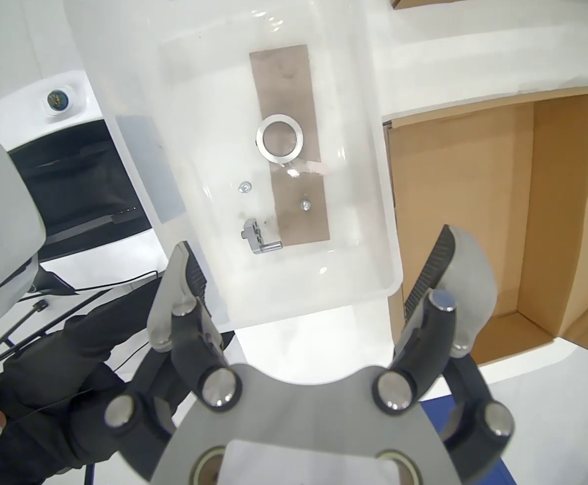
How far off is the metal bracket @ [258, 237] from the brown strip @ [289, 101]? 0.15 m
The metal bracket @ [258, 237] or the brown strip @ [289, 101], which one's closer? the brown strip
Need the farther of pixel [530, 215] and pixel [84, 146] from the camera. pixel [84, 146]
Depth of pixel [506, 207] minus depth of pixel [229, 120]? 0.04 m
What's the camera's distance to pixel [95, 171]? 0.63 m
What depth does the camera see pixel [313, 336] at? 0.36 m
Quick one: depth of pixel [550, 372]? 1.38 m
How far does pixel [84, 146] sit from pixel [229, 120]? 0.61 m
